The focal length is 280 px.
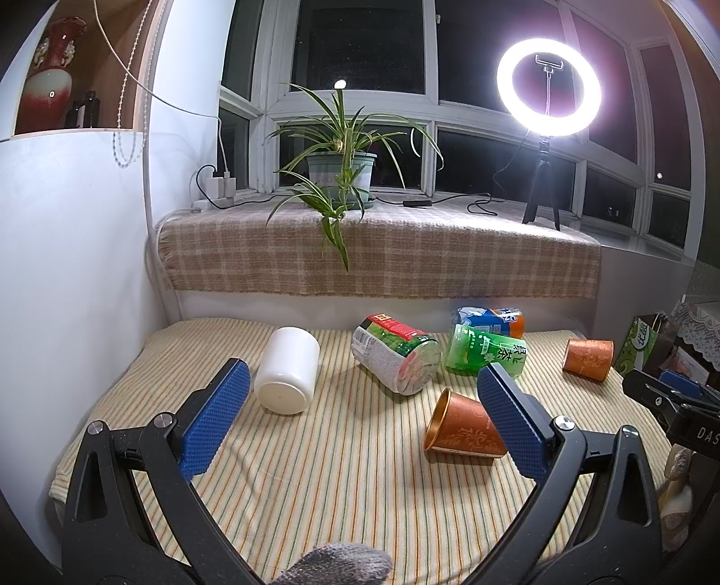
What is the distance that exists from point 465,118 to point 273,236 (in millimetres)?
1055

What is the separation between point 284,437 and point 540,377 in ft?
1.266

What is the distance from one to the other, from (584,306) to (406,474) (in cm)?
57.5

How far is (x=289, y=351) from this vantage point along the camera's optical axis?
1.052ft

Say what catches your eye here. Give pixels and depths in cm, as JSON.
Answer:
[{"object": "blue-orange cup", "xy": [492, 315], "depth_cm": 42.8}, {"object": "potted plant", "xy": [341, 179], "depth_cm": 39.6}, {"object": "plaid-covered sill", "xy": [383, 251], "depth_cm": 45.3}, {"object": "green tea cup", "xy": [488, 355], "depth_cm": 35.3}, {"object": "red-green cup", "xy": [396, 360], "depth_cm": 31.1}, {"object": "white cup", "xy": [288, 375], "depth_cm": 28.7}]

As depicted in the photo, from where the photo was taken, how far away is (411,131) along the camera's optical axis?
1062 millimetres

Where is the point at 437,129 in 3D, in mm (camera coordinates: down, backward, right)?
(-686, -1056, 339)

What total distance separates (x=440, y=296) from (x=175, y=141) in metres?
0.657

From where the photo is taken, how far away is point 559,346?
1.417ft

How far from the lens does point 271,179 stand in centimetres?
111.5

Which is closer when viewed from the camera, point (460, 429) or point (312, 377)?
point (460, 429)

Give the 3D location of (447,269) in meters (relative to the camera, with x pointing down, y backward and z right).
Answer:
(-0.027, -0.464, 0.151)

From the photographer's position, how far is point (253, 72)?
0.858 metres

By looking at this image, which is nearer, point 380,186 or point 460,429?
point 460,429

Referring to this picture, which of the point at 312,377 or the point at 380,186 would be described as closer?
the point at 312,377

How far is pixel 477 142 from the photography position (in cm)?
107.5

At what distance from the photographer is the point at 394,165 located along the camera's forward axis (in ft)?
3.743

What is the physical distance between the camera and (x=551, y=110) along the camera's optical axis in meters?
0.426
